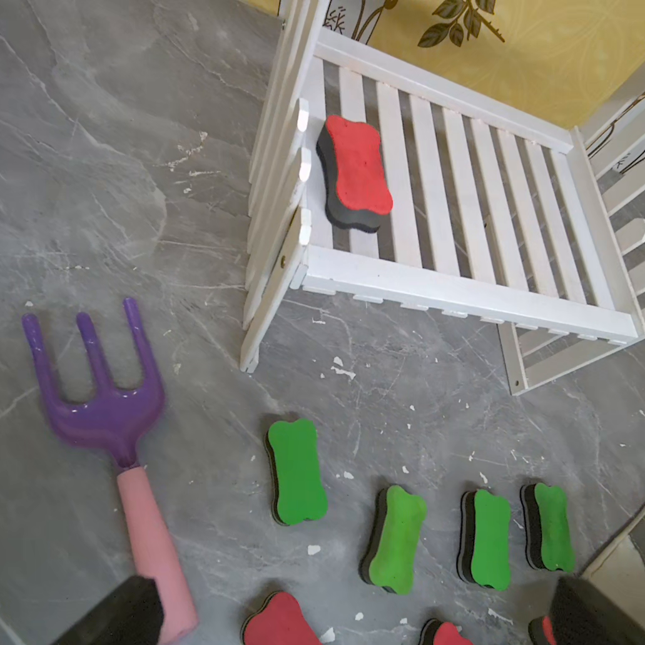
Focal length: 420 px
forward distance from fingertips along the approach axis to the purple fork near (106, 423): 6.9 in.
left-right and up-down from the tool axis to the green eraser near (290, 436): 1.8 in to the left and 4.1 in down.
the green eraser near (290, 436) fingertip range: 9.1 in.
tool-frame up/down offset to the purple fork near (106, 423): 2.9 in down.
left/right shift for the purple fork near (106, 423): 6.5 in to the left.
